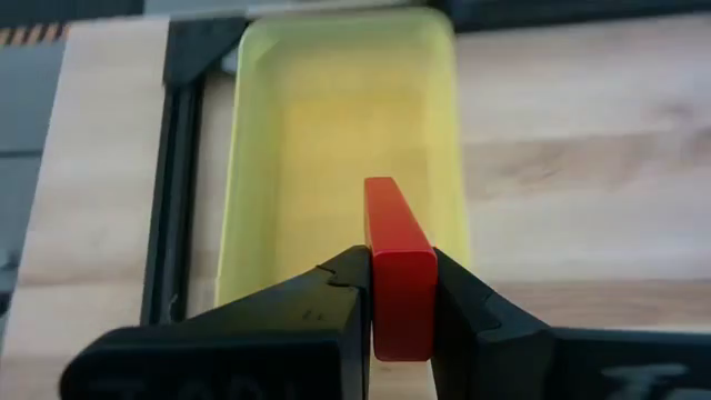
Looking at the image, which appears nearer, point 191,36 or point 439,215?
point 439,215

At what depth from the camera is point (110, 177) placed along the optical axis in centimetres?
27.3

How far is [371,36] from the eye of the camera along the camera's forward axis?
233mm

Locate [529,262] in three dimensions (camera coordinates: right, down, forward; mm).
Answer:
(114, 39, 239)

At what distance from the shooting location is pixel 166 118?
270mm

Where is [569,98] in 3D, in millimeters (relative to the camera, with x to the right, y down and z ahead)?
(158, -79, 268)

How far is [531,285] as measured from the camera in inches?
9.27

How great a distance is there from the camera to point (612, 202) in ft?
0.81

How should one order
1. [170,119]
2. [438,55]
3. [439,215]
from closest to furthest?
[438,55] < [439,215] < [170,119]

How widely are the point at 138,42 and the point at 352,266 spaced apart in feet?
1.08

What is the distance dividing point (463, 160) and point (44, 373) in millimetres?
320

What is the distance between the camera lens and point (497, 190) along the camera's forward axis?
0.25 meters

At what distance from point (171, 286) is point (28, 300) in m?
0.11

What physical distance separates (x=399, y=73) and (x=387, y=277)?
22.9 centimetres

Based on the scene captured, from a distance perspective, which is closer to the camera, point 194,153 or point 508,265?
point 508,265

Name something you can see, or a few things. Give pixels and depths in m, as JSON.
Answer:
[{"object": "red bar", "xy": [391, 240], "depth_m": 0.083}, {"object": "translucent yellow tray", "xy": [322, 111], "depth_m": 0.275}]

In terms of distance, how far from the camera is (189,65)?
0.906 feet

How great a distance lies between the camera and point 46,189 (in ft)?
0.90
